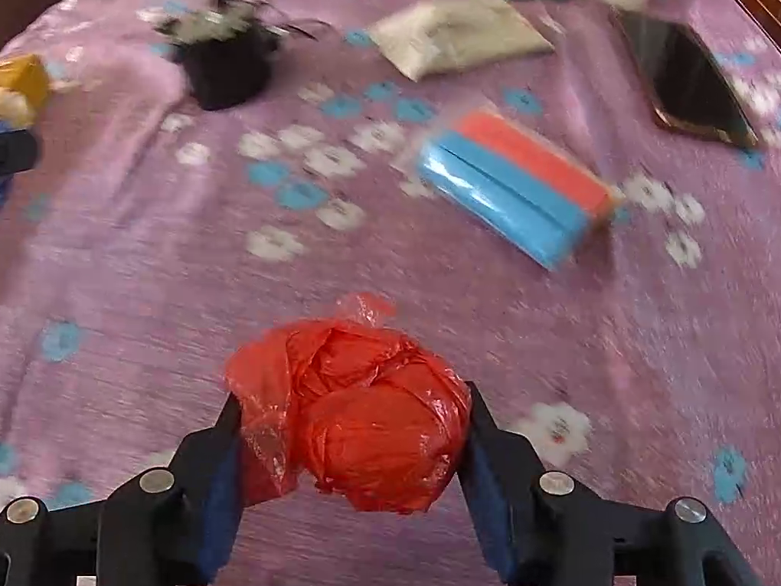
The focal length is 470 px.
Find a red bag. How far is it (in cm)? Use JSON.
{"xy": [348, 401], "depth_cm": 9.7}
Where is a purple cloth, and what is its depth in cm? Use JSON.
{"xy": [723, 349], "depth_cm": 14.7}
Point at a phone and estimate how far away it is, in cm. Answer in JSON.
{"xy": [693, 100], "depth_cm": 22.8}
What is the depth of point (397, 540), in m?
0.129
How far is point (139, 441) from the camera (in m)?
0.157
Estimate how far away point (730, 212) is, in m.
0.185
